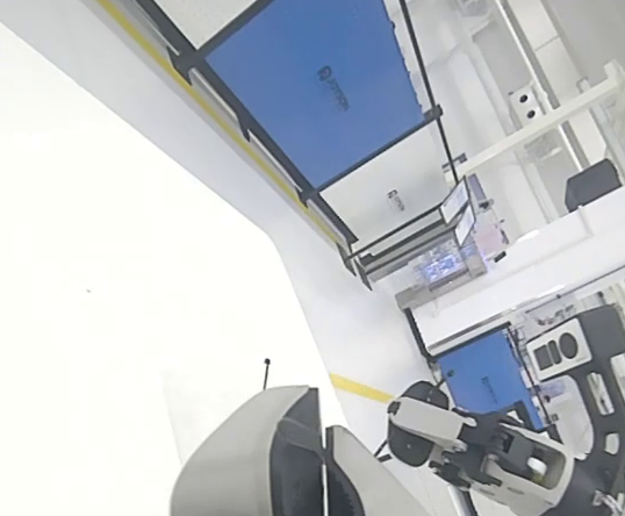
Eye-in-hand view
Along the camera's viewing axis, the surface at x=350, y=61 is 2.35 m out.
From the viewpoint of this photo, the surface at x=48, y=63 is 0.45 m away.
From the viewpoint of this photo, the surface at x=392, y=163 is 3.03 m away.
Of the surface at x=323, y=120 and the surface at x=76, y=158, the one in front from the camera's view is the surface at x=76, y=158.
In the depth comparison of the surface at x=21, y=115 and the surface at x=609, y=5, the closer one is the surface at x=21, y=115.
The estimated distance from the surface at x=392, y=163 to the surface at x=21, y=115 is 2.74 m.
